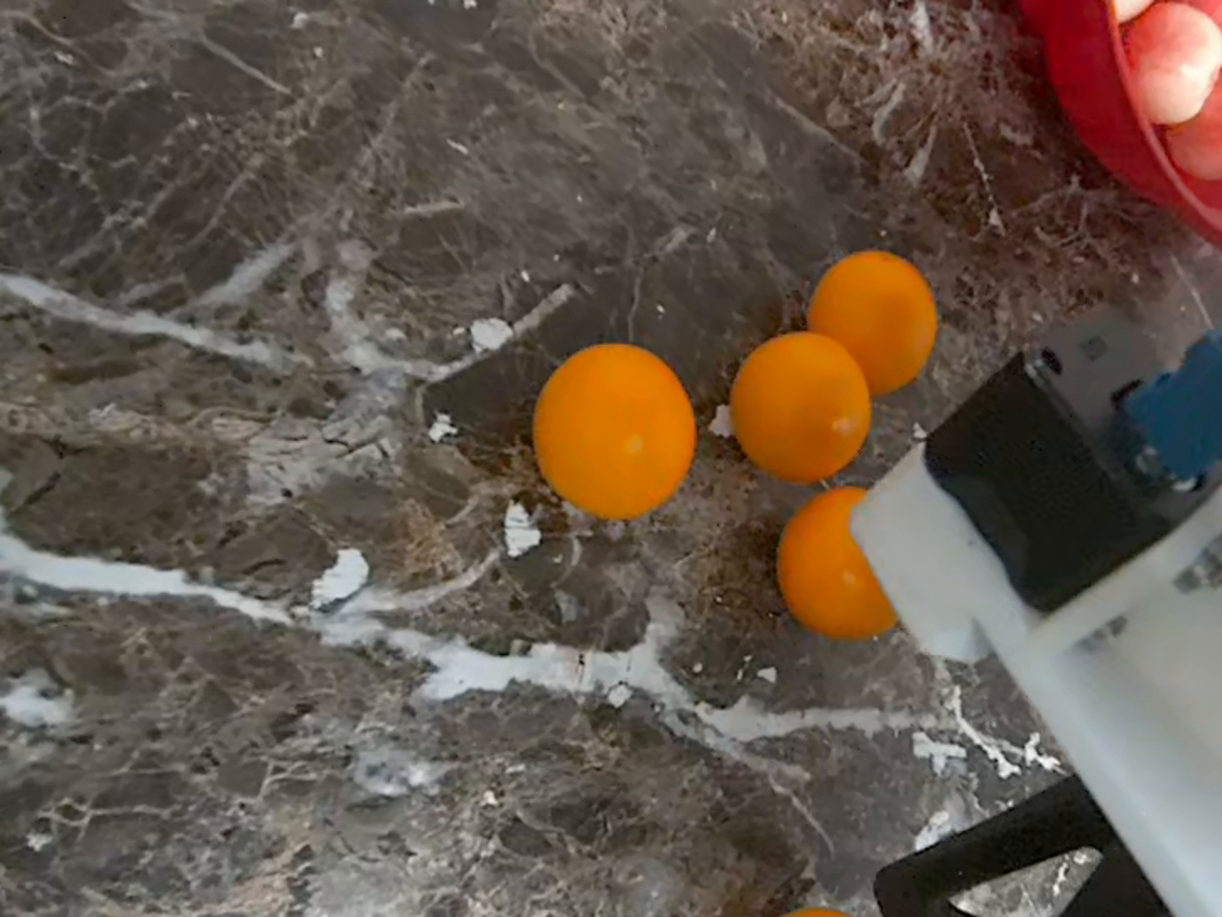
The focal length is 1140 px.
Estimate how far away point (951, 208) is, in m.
0.338
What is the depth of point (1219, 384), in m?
0.154
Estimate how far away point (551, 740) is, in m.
0.234
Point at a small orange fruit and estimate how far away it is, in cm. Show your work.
Pixel: (608, 411)
Edges: (556, 372), (674, 490)
Apparent size = sqrt((674 - 556)^2 + (490 - 372)^2) = 167 px
Physical size ≈ 3.2 cm
Depth = focal length * physical size / apparent size = 1140 * 3.2 / 167 = 21.8 cm
